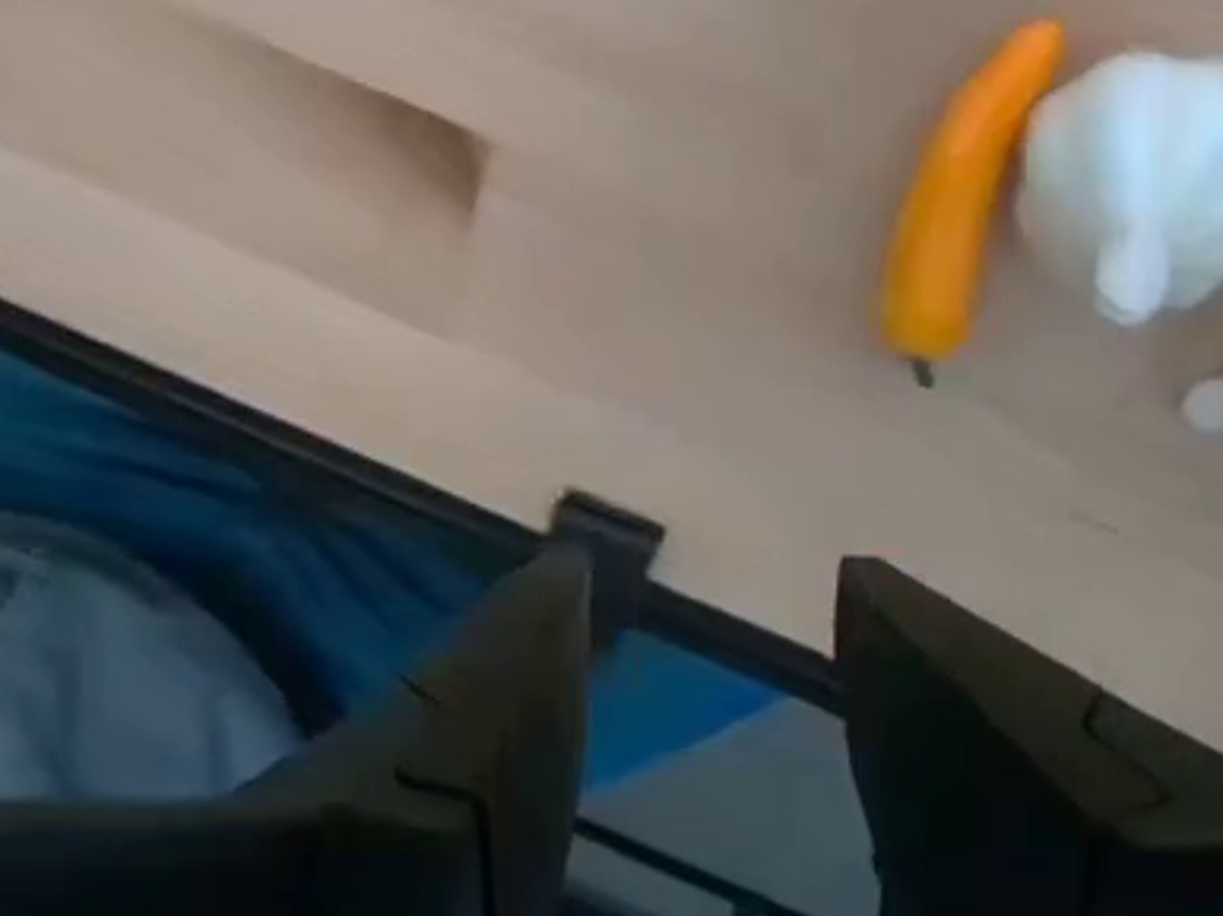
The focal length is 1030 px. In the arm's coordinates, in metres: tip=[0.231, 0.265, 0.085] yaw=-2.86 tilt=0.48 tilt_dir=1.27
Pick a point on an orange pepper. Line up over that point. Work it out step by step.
Orange pepper: at (948, 207)
Going straight down, the gripper lands at: (828, 192)
Gap right in the picture ~ 0.018 m
Gap up in the picture ~ 0.007 m
Picture right, in the arm's axes = (cos(yaw), sin(yaw)) = (cos(-2.86), sin(-2.86)) = (-0.961, -0.278)
Picture up, in the arm's axes = (-sin(yaw), cos(yaw)) = (0.278, -0.961)
Move = gap right * picture right + gap up * picture up = 0.018 * (-0.961, -0.278) + 0.007 * (0.278, -0.961) = (-0.015, -0.012) m
Target = tip + move = (0.231, 0.265) + (-0.015, -0.012) = (0.216, 0.253) m
Length of the move = sqrt((-0.015)**2 + (-0.012)**2) = 0.019 m
Lined up before moving (within 0.02 m)? 0.019 < 0.02, so yes
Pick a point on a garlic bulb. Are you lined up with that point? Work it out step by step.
Garlic bulb: at (1161, 156)
Going straight down, the gripper lands at: (828, 192)
Gap right in the picture ~ 0.042 m
Gap up in the picture ~ 0.023 m
Picture right, in the arm's axes = (cos(yaw), sin(yaw)) = (cos(-2.86), sin(-2.86)) = (-0.961, -0.278)
Picture up, in the arm's axes = (-sin(yaw), cos(yaw)) = (0.278, -0.961)
Move = gap right * picture right + gap up * picture up = 0.042 * (-0.961, -0.278) + 0.023 * (0.278, -0.961) = (-0.034, -0.034) m
Target = tip + move = (0.231, 0.265) + (-0.034, -0.034) = (0.197, 0.231) m
Length of the move = sqrt((-0.034)**2 + (-0.034)**2) = 0.048 m
Lined up (within 0.02 m)? 0.048 >= 0.02, so no
